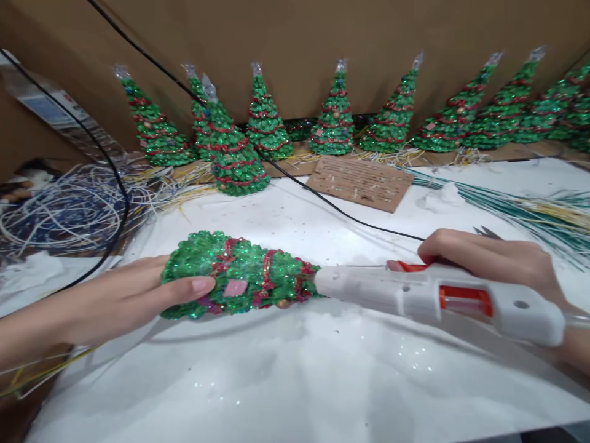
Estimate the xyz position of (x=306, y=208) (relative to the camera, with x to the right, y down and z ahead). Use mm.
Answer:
(19, -28, 315)

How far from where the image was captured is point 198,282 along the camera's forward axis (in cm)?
13.3

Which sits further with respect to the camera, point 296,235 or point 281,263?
point 296,235

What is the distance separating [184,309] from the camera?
0.14 m

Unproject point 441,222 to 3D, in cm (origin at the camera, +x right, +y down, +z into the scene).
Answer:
(22.0, 0.1, 28.4)

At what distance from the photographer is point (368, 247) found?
25.3 centimetres

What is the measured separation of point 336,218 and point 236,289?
0.647 ft

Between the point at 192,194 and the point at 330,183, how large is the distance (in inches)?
9.70

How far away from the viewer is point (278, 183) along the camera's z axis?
37.0 cm

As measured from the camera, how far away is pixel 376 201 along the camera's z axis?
31.2 centimetres

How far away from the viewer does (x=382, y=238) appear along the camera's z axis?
262 mm

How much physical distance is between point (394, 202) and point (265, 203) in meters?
0.21

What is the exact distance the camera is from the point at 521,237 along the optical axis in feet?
0.82

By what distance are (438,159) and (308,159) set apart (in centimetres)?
27.3

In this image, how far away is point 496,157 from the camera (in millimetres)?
401

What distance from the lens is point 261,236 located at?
0.28m

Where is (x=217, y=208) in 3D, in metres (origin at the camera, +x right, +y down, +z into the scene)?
(-0.129, -0.028, 0.324)

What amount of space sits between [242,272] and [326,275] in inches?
2.69

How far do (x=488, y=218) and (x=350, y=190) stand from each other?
8.16 inches
